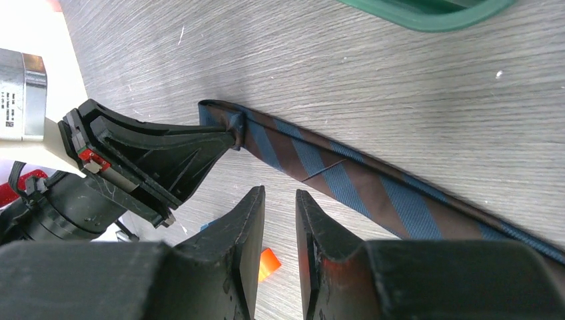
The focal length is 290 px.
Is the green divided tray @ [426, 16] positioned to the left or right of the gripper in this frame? Pretty sure it's right.
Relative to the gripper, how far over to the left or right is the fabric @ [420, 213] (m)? 0.093 m to the right or so.
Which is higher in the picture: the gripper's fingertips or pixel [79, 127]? In the picture, pixel [79, 127] appears higher than the gripper's fingertips.
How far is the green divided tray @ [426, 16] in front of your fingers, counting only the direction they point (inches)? Something like 0.6 in.
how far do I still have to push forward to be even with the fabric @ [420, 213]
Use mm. That'd be 12 mm.
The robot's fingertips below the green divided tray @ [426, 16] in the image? Yes.
